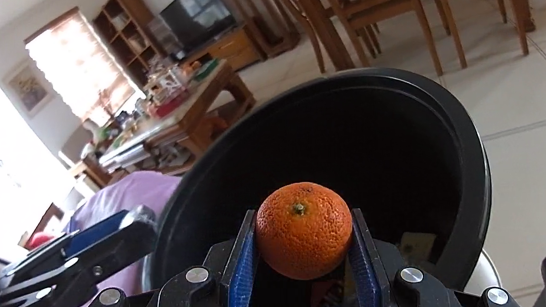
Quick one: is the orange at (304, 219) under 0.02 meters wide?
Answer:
No.
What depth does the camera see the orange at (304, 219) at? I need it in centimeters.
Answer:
Depth: 10.9 centimeters.
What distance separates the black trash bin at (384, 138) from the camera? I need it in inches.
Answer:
10.8 inches or so.
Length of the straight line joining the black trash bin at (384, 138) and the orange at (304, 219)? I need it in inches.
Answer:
Roughly 7.4 inches.
